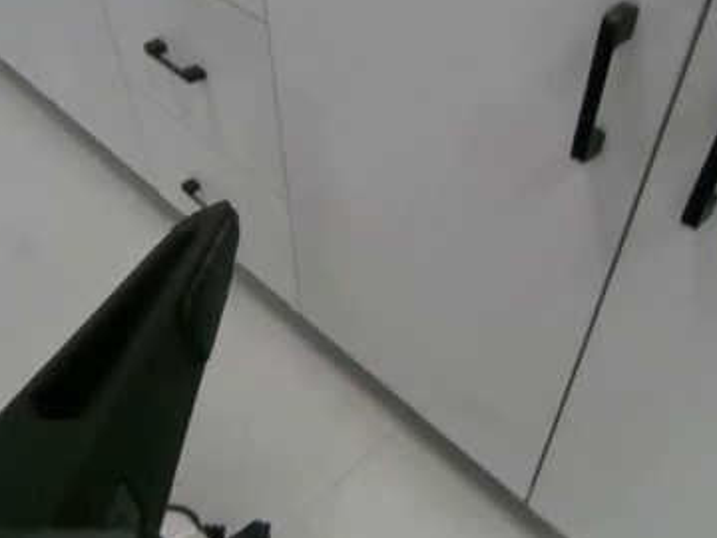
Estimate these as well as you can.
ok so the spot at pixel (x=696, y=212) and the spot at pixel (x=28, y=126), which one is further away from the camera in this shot spot at pixel (x=28, y=126)
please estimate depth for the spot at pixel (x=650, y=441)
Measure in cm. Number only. 50.3
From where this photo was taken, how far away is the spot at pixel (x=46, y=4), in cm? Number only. 106.3
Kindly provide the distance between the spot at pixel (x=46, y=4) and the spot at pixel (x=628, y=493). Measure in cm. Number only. 107.3
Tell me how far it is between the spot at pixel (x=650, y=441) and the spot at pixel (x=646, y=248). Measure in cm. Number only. 18.5
